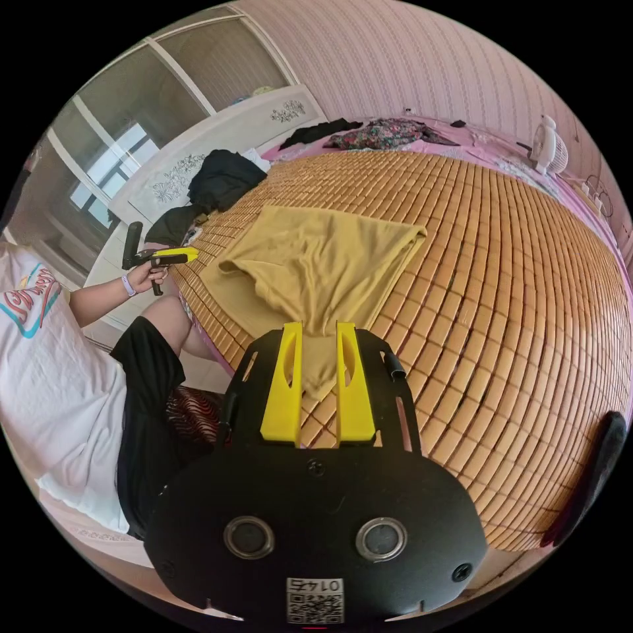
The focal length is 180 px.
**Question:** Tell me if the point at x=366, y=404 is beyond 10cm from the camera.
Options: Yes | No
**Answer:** No

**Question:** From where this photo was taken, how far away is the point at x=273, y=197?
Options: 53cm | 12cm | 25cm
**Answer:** 53cm

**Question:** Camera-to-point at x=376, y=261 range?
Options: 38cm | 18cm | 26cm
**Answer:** 26cm

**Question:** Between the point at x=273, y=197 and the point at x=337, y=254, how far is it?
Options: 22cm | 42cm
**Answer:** 42cm

